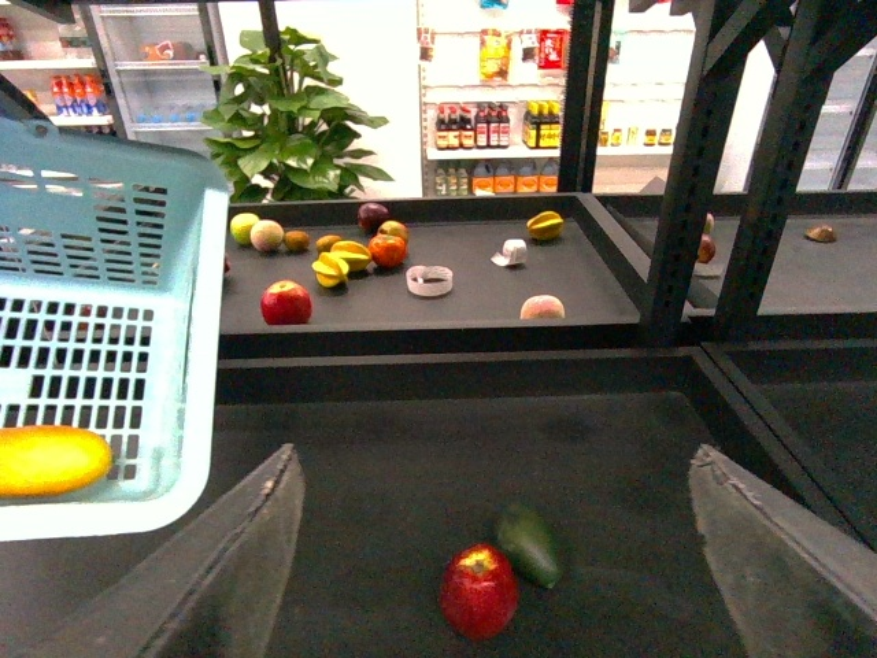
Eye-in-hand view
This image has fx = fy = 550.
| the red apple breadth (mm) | 75 |
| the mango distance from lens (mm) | 416 |
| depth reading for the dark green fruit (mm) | 562 |
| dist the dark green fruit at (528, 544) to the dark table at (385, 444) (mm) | 266 |
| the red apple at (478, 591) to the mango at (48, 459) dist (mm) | 372 |
